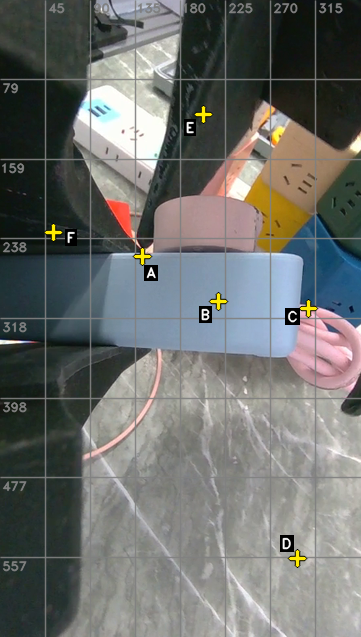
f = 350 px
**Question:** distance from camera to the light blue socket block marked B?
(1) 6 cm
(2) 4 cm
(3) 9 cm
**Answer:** (3)

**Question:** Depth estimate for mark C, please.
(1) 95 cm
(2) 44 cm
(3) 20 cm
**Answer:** (3)

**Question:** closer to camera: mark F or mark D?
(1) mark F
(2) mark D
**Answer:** (1)

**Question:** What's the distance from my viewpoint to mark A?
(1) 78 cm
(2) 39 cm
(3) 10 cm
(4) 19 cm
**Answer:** (3)

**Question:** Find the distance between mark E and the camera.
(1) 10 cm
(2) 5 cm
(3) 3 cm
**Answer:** (1)

